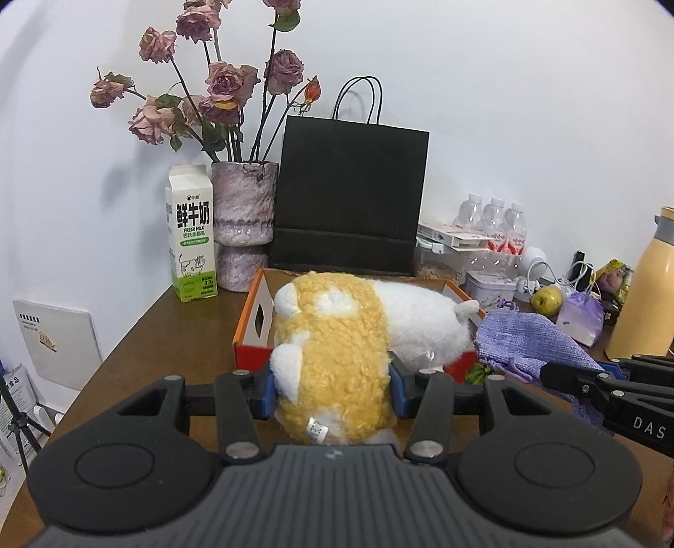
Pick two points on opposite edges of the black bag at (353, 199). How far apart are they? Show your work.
True span ≈ 25.1 cm
Edge pixels: (276, 192), (420, 206)
Apparent span = √((420 − 276)² + (206 − 192)²) = 145 px
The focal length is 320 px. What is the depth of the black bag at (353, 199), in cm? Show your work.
Distance from the camera = focal length × true span / apparent span = 320 × 25.1 / 145 = 55.4 cm
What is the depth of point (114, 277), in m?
0.656
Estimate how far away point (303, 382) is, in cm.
11.2
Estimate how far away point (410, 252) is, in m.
0.562
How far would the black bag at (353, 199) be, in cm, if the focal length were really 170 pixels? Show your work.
Distance from the camera = focal length × true span / apparent span = 170 × 25.1 / 145 = 29.4 cm
